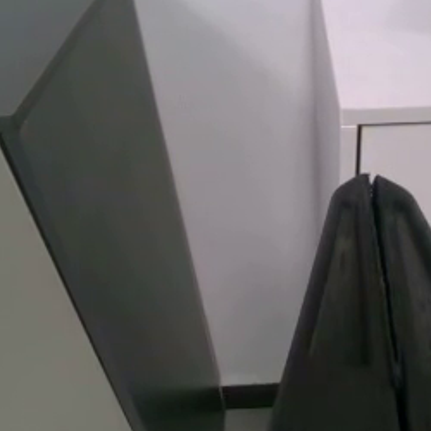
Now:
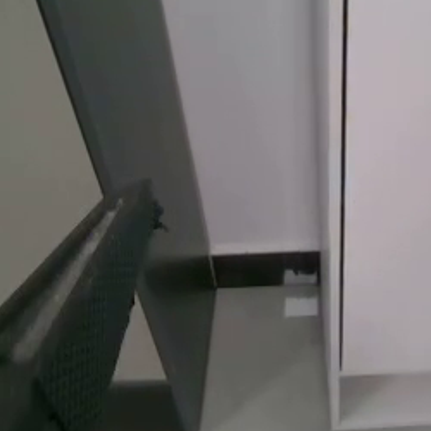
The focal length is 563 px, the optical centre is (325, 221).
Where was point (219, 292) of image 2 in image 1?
[229, 413]
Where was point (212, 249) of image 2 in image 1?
[223, 380]
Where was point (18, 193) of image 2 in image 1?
out of view
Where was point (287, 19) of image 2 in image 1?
[289, 209]
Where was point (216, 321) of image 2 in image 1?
out of view
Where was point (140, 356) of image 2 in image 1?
out of view
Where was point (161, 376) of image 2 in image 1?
out of view
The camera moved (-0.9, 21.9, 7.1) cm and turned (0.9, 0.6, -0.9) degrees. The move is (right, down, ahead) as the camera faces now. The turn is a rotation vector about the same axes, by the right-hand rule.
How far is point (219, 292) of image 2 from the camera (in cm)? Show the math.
Same point in image 1: (229, 413)
Lens distortion: small
Without the rotation = (229, 413) rotated by (-0.9, -0.6, 0.9) degrees = (219, 422)
Parallax in y = 422 − 292 = 130 px
Pixels from centre = 422 − 221 = 201 px
Depth = (focal length × move down − pixels from centre × move ahead) / parallax = (563 × 21.9 − 201 × 7.1) / 130 = (12329.7 − 1427.1) / 130 = 10902.6 / 130 = 83.9 cm
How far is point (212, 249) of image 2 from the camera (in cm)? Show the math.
Same point in image 1: (223, 380)
Lens distortion: small
Without the rotation = (223, 380) rotated by (-0.9, -0.6, 0.9) degrees = (214, 388)
Parallax in y = 388 − 249 = 139 px
Pixels from centre = 388 − 221 = 167 px
Depth = (focal length × move down − pixels from centre × move ahead) / parallax = (563 × 21.9 − 167 × 7.1) / 139 = (12329.7 − 1185.7) / 139 = 11144 / 139 = 80.2 cm
